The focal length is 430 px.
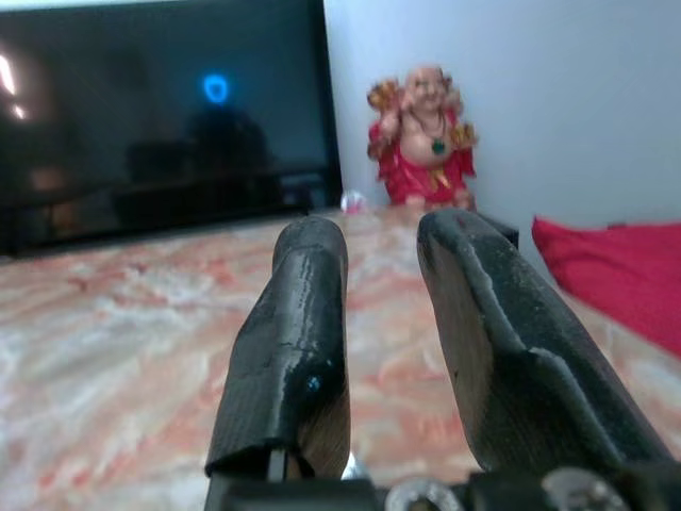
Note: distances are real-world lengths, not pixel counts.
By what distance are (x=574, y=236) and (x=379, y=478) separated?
708mm

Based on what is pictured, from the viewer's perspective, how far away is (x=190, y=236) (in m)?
0.835

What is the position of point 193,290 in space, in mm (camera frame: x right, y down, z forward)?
(-192, 52, 556)

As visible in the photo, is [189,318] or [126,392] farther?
[189,318]

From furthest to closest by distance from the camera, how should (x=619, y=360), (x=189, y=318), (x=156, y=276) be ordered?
(x=156, y=276)
(x=189, y=318)
(x=619, y=360)

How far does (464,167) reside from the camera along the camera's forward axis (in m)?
1.273

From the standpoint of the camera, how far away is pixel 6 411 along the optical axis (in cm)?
34.6

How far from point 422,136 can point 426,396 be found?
39.19 inches

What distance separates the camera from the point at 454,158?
4.115 feet

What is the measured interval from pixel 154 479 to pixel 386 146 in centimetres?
103.7

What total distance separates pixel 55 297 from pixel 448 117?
1056mm

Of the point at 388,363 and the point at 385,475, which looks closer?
the point at 385,475

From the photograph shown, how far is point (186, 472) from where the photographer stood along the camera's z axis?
0.868 ft

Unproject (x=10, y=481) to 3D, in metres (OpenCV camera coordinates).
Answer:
(-0.212, 0.149, 0.274)

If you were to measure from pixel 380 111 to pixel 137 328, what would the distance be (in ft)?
3.108

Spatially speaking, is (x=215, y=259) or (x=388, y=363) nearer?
(x=388, y=363)

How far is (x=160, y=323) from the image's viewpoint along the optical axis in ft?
1.548

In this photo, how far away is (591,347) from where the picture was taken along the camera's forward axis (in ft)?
0.211

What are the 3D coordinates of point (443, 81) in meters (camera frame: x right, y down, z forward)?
(0.290, -0.474, 1.191)

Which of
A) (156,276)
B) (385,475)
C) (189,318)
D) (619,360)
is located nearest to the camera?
(385,475)

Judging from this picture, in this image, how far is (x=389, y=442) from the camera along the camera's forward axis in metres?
0.270

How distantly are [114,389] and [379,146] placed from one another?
37.40 inches

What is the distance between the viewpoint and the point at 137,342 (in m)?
0.435
